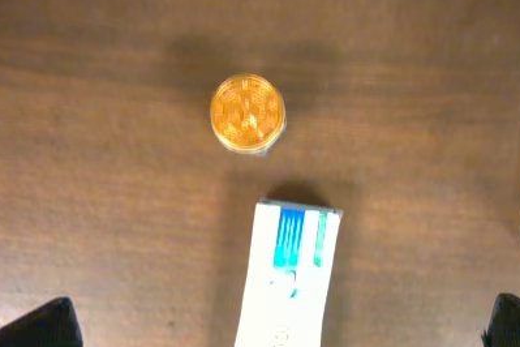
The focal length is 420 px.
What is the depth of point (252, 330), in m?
0.236
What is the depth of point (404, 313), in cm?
27.3
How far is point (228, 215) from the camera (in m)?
0.272
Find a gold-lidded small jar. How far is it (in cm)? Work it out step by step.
Location: (248, 102)
Edge pixels: (247, 75), (247, 153)
Span in the image = 153 - 75 = 78 px
Physical span ≈ 4.1 cm
Depth = focal length · physical span / span in the image = 420 · 4.1 / 78 = 22.1 cm
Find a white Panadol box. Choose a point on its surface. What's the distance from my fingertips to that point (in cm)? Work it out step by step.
Where the fingertips would meet: pixel (284, 319), depth ≈ 9.5 cm
White Panadol box: pixel (293, 227), depth ≈ 23.8 cm
Forward = object depth - fingertip depth = 23.8 - 9.5 = 14.3 cm
Right of the fingertips ≈ 0.4 cm
Down from the fingertips ≈ -0.1 cm
Total distance = √(forward² + right² + down²) = √(14.3² + 0.4² + (-0.1)²) = 14.3 cm
